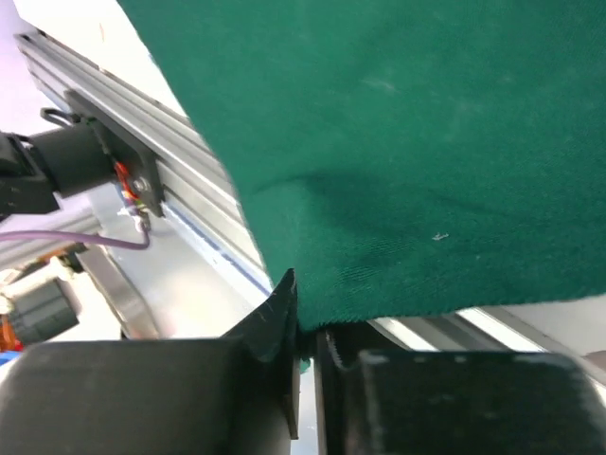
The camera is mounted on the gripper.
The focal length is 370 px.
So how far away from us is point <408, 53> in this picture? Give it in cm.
approx. 10.2 cm
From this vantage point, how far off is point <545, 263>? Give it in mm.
approx. 97 mm
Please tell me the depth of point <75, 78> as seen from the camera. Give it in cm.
approx. 39.6 cm
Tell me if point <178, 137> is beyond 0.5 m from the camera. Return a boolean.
false
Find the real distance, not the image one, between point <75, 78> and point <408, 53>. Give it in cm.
approx. 42.2 cm
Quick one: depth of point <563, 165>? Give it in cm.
approx. 8.8 cm
